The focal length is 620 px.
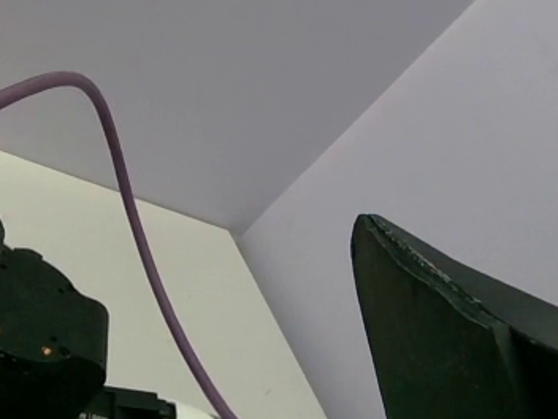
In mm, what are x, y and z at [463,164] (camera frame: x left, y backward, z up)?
(-293, -1035, 75)

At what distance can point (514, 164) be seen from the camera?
987 mm

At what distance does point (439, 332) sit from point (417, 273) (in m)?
0.012

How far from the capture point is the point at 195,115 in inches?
38.92

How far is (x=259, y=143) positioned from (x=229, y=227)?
8.51 inches

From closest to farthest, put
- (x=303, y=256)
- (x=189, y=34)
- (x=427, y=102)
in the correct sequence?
1. (x=189, y=34)
2. (x=427, y=102)
3. (x=303, y=256)

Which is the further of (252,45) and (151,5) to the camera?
(252,45)

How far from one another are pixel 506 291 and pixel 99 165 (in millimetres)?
930

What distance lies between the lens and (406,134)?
3.645 ft

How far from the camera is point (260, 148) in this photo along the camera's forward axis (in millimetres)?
1119

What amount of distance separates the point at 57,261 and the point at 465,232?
2.014ft

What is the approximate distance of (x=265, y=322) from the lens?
1093mm

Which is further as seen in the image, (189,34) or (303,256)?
(303,256)

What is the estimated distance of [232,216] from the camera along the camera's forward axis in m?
1.225

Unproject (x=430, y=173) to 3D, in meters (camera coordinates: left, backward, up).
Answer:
(-0.248, -1.065, 0.061)

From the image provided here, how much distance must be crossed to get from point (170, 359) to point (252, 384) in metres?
0.158

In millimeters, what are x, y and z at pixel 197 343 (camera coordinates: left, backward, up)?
(118, -897, -190)

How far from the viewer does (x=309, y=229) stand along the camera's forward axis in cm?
118.6

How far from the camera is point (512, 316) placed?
0.297 ft

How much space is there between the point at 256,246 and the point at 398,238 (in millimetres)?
1134

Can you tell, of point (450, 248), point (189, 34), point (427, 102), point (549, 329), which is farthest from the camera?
point (427, 102)

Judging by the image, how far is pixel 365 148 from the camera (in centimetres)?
115.4

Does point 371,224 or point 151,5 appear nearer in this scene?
point 371,224
